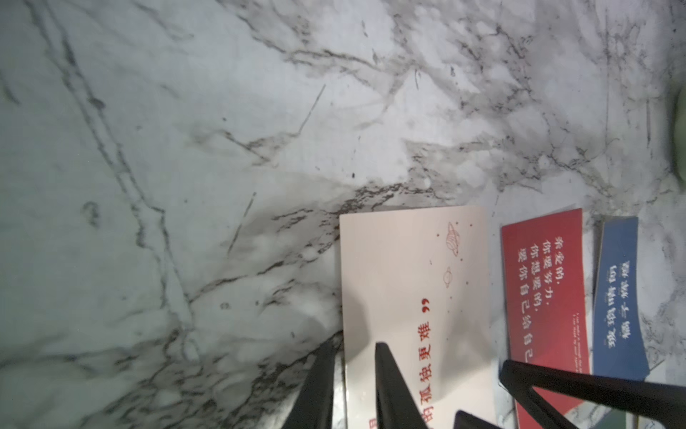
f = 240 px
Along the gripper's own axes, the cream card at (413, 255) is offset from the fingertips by 27 millimetres right, 27 millimetres up and 25 millimetres forward.
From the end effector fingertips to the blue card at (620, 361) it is 263 millimetres.
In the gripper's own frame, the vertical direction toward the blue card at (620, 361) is down.
